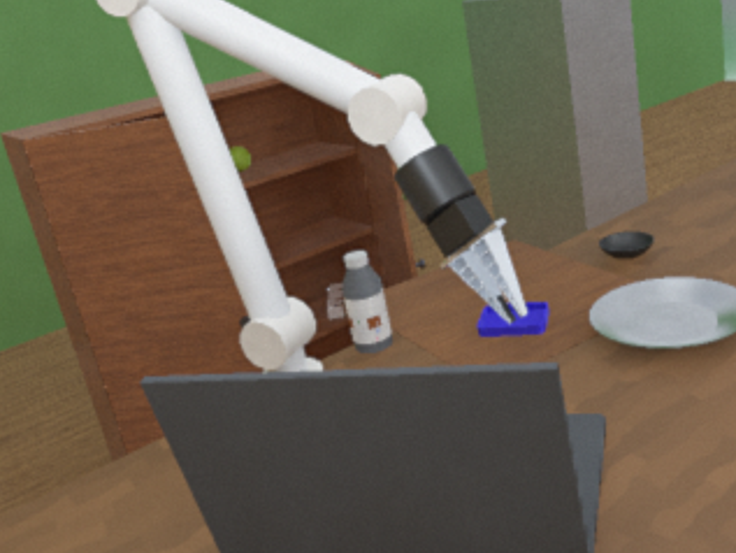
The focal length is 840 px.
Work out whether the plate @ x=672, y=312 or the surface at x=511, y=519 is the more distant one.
the plate @ x=672, y=312

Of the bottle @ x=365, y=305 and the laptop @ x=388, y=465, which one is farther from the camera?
the bottle

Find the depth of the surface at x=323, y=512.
73.5 cm

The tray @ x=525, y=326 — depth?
111.0 cm

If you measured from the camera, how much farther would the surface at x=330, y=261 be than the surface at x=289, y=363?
160.0 cm

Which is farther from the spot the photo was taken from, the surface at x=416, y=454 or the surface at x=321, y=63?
the surface at x=321, y=63

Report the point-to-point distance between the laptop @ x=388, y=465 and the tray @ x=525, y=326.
47.6 cm

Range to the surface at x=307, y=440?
69.2 cm

